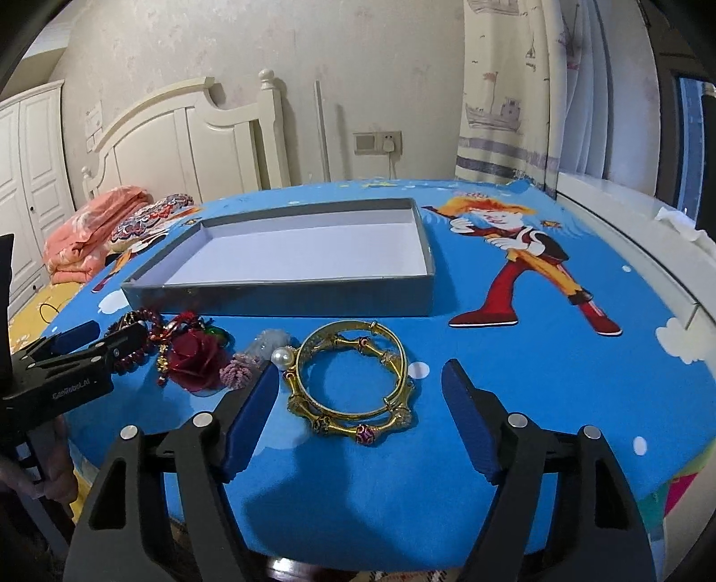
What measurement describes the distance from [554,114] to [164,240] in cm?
73.2

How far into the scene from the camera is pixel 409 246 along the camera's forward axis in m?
0.26

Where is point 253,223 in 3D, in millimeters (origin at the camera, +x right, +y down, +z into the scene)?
(-139, -94, 332)

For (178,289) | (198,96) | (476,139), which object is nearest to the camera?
(178,289)

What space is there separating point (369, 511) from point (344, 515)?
0.01 m

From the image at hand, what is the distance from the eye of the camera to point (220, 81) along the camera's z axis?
2.534 ft

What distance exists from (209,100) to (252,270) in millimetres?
1072

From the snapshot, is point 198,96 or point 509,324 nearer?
point 509,324

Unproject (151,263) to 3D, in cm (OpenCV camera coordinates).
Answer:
(-23.4, -3.6, 24.5)

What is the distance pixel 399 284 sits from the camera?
17.0 cm

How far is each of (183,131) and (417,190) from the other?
1101 millimetres

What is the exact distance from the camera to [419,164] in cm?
91.9

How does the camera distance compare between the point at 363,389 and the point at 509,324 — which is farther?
the point at 509,324

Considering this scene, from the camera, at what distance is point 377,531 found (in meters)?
0.08

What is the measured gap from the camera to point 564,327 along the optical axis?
15.7cm

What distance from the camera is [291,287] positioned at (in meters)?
0.18

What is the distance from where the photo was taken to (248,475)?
0.10 metres

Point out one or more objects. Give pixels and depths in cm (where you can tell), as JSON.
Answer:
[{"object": "red rose charm", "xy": [195, 358], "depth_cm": 13.8}, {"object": "shallow grey tray", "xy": [287, 298], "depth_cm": 18.3}, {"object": "pink tassel", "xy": [240, 373], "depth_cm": 13.8}, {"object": "pearl", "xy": [283, 356], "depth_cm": 15.0}, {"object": "window sill", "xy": [635, 215]}, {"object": "curtain", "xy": [505, 90], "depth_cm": 47.5}]
